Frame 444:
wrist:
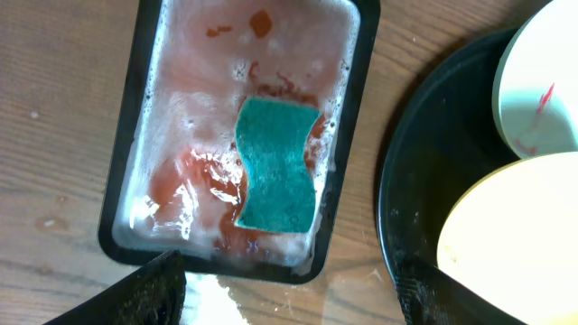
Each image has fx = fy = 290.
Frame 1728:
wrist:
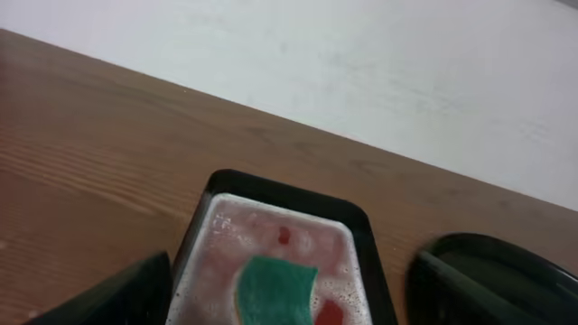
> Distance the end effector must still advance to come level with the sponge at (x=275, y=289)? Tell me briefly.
Still 3.9 inches.
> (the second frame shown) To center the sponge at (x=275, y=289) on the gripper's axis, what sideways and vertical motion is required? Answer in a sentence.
Move the gripper 0.5 inches to the left and 4.9 inches down.
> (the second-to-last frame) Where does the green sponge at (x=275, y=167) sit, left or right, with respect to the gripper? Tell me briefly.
The green sponge at (x=275, y=167)? left.
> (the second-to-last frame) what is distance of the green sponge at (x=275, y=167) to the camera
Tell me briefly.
About 10.7 inches from the camera.
